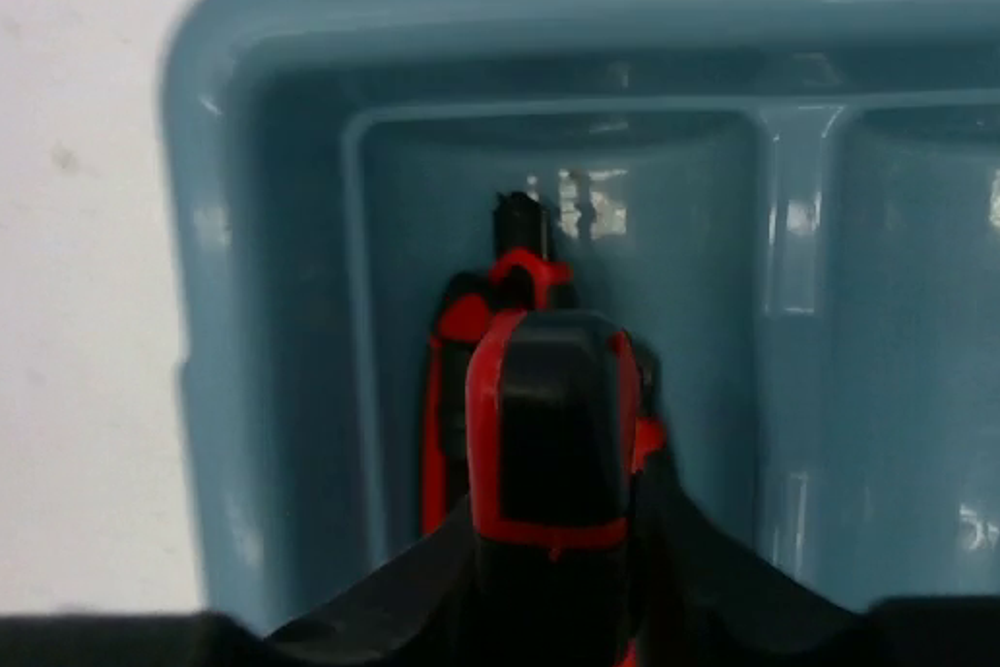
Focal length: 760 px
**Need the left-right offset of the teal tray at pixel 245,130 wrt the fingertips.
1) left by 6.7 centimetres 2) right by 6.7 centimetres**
1) left by 6.7 centimetres

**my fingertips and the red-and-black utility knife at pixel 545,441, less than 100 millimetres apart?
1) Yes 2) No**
1) Yes

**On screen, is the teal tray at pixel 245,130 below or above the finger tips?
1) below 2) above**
2) above

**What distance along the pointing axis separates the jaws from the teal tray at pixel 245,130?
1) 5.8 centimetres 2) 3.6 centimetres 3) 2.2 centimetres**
1) 5.8 centimetres

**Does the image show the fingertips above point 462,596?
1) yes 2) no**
1) yes

